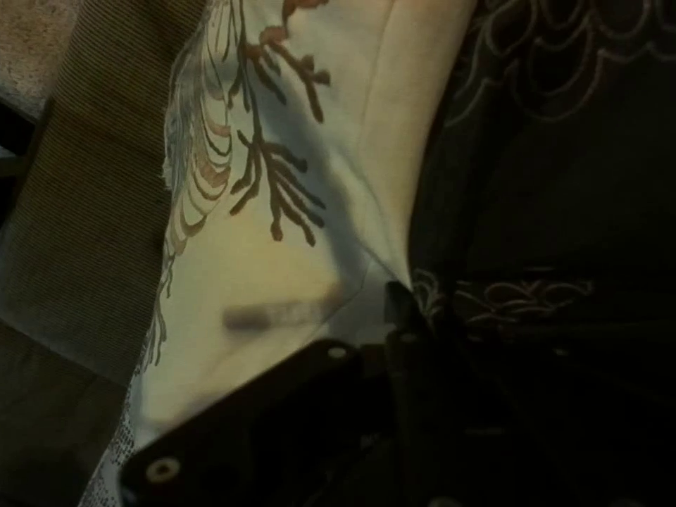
Prompt: camera to the spot at pixel (x=48, y=336) distance pls
Report lengths in cm. Roughly is fine.
Response: 76 cm

Prompt: Check which of the spot at pixel (x=67, y=56) and the spot at pixel (x=322, y=373) is farther from the camera.
Response: the spot at pixel (x=67, y=56)

Prompt: What's the 3D distance the spot at pixel (x=62, y=434) to the spot at pixel (x=67, y=56), in cm? Roughly is fine.
Response: 58 cm

Prompt: camera distance: the spot at pixel (x=74, y=94) less than the spot at pixel (x=434, y=320)? (Y/N)
Response: N

Prompt: Please tell me the depth of the spot at pixel (x=62, y=434) as seen from the camera. Report lengths in cm. Roughly is fine.
Response: 82 cm

Prompt: the camera and the spot at pixel (x=120, y=353) less than 60 cm apart? (Y/N)
Response: N

